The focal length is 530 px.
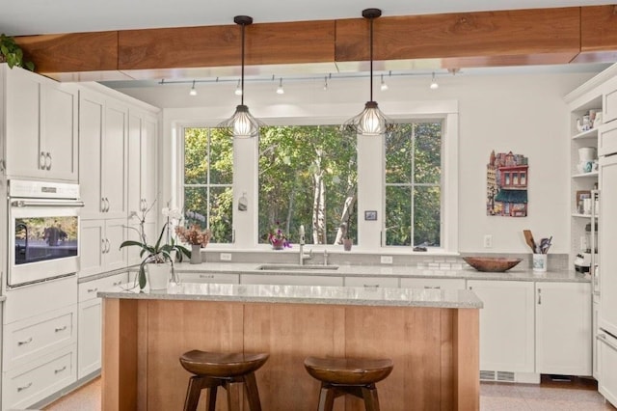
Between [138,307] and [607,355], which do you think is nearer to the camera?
[138,307]

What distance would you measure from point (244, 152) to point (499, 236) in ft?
8.52

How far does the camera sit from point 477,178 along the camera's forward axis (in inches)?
196

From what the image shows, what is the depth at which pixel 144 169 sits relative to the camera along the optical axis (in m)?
5.14

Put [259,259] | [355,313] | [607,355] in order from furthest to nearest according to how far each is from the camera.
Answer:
[259,259] > [607,355] > [355,313]

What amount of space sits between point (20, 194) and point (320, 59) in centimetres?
211

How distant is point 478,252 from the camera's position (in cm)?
496

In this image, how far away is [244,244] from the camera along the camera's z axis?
17.5 feet

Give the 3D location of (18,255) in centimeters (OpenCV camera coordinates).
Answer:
(-187, 32, 344)

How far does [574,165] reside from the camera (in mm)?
4824

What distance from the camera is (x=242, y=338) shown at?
3156 millimetres

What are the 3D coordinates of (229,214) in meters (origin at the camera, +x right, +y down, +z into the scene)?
(-0.81, 0.09, 5.46)

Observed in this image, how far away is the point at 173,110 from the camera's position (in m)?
5.40

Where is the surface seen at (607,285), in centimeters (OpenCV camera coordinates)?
(216, 57, 384)

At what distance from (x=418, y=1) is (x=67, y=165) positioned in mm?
2742

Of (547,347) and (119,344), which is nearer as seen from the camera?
(119,344)

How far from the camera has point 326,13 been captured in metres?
3.21

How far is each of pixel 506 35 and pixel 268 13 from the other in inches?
56.0

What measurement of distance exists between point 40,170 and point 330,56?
2131 mm

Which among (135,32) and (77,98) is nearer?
(135,32)

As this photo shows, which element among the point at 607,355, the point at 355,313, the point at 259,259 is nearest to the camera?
the point at 355,313

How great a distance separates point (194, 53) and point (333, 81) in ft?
6.59

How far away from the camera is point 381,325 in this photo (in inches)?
120
